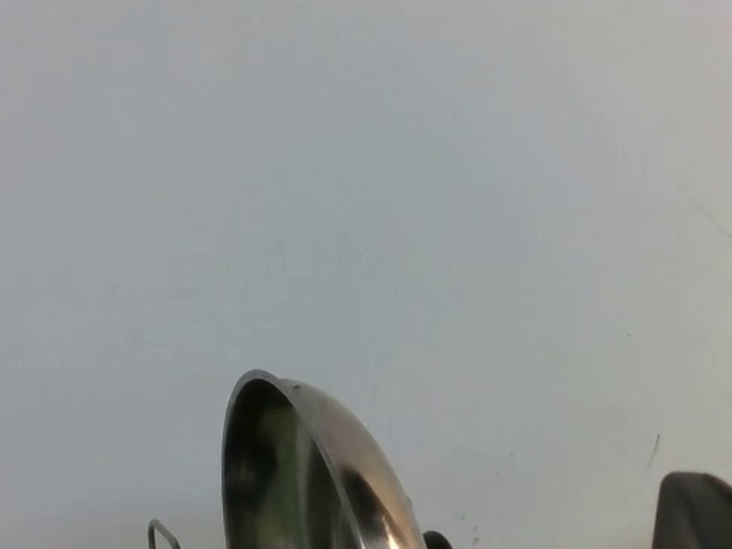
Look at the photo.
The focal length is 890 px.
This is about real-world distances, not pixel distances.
Question: how far is it the point at (393, 225) to the point at (202, 397)
Answer: 161 millimetres.

Question: Camera-to-point at (202, 397) range?
Answer: 553 millimetres.

Question: distance from the point at (533, 285) to the point at (684, 160)?
Answer: 130 millimetres.

Question: How far is the point at (393, 225) from where the picture was taken?
Answer: 566 millimetres.

Question: What's the distance to the point at (84, 512) from the camera position?
Answer: 541 millimetres.

Question: Figure out whether the point at (533, 285) or the point at (31, 378) is nearer the camera.
Answer: The point at (31, 378).

Question: Depth reading at the point at (684, 160)?
Answer: 598 millimetres.

Question: please estimate depth for the point at (335, 335)
Answer: 572 millimetres.

